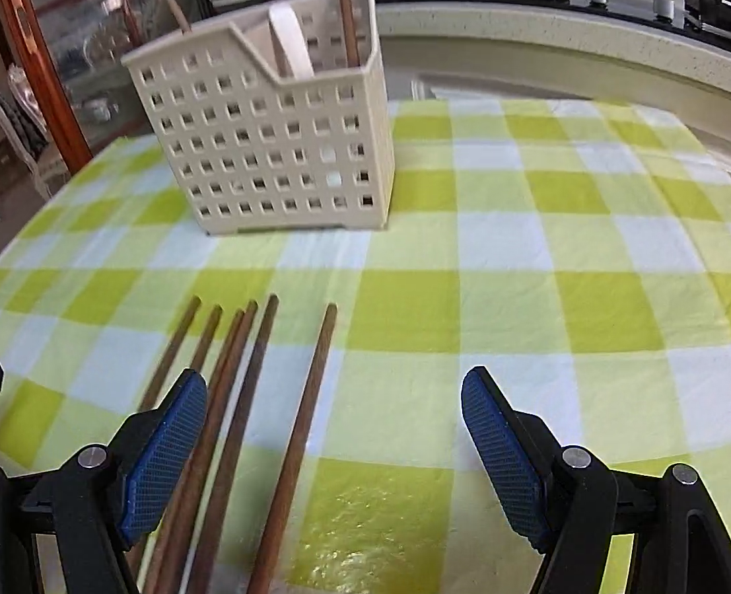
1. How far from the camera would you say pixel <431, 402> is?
The z-distance from the camera to pixel <431, 402> is 0.177 meters.
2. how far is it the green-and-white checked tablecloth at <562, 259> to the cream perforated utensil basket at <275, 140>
As the crow flies, the green-and-white checked tablecloth at <562, 259> to the cream perforated utensil basket at <275, 140> is 0.184 meters.
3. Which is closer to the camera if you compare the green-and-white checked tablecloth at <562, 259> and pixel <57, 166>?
From the camera's viewpoint, the closer of the green-and-white checked tablecloth at <562, 259> and pixel <57, 166> is the green-and-white checked tablecloth at <562, 259>.
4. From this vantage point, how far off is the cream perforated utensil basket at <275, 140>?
In this image, the depth of the cream perforated utensil basket at <275, 140> is roughly 0.222 meters.
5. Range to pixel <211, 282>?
Measured from the camera, pixel <211, 282> is 0.253 meters away.
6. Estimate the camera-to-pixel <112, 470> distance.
The depth of pixel <112, 470> is 0.066 meters.
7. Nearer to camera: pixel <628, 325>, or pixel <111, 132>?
In the comparison between pixel <628, 325> and pixel <111, 132>, the closer to the camera is pixel <628, 325>.
